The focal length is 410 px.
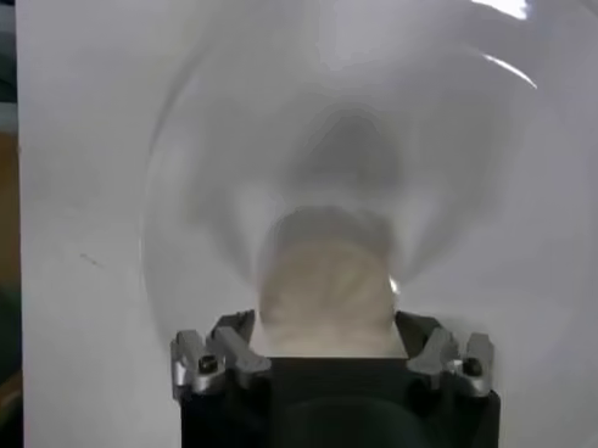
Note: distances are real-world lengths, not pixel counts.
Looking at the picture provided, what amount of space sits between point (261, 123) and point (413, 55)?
9.6 cm

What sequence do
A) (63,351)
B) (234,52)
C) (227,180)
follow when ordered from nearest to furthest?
(234,52) < (227,180) < (63,351)

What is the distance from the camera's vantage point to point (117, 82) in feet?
0.80

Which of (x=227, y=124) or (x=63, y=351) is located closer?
(x=227, y=124)

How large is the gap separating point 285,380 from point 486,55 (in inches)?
8.13

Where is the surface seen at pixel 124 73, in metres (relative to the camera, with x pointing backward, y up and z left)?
(-0.244, 0.090, 0.104)

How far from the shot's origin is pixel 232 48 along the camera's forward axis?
215mm

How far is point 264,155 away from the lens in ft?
0.78

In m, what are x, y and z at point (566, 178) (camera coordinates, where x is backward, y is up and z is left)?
(-0.241, 0.028, -0.163)

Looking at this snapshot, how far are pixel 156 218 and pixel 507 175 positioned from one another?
21.0 cm

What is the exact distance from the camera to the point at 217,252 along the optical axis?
0.796 feet

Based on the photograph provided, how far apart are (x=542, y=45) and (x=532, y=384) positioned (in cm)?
21.1

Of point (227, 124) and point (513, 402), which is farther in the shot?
point (513, 402)

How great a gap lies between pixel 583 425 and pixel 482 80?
238mm

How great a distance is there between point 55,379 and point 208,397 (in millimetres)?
182

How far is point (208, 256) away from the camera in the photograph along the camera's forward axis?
24.2 cm

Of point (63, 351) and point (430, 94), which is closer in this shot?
point (430, 94)

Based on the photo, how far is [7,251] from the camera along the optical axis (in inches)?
40.79

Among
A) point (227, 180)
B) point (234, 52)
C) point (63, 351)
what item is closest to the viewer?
point (234, 52)

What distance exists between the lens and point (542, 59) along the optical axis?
225mm

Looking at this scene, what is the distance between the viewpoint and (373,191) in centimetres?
24.6

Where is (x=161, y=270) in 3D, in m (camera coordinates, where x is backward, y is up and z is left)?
(-0.236, -0.027, 0.080)

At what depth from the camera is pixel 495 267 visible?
25.2cm
